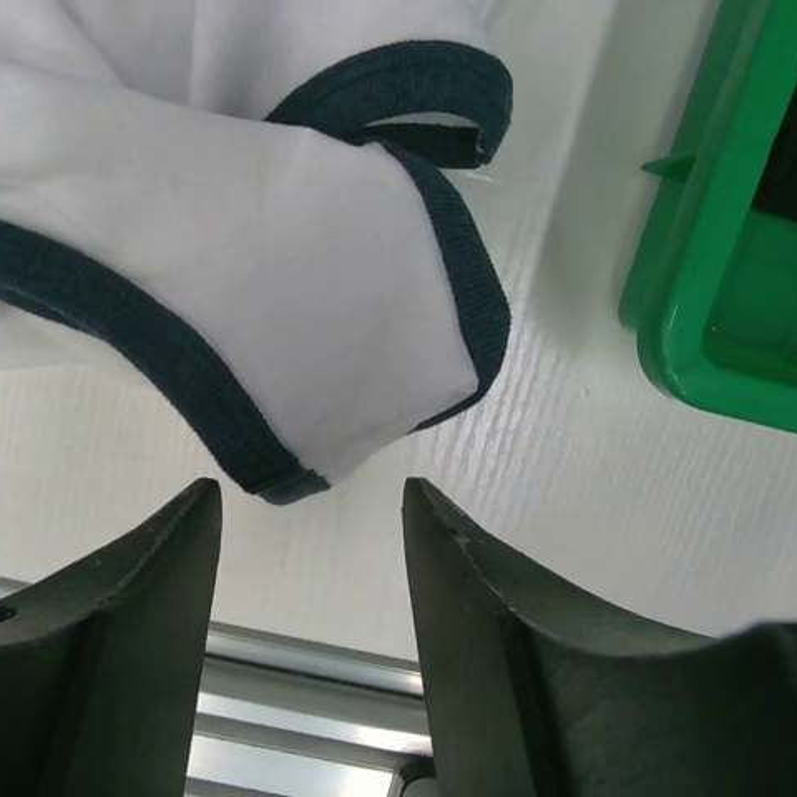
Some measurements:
Input: If the robot turned its wrist camera as little as possible so that the green tray at (x=738, y=298) ended up dead centre, would it turn right or left?
Output: Right
Input: To approach the green tray at (x=738, y=298), should a gripper at the image's centre head right or left in the picture?
Output: Right
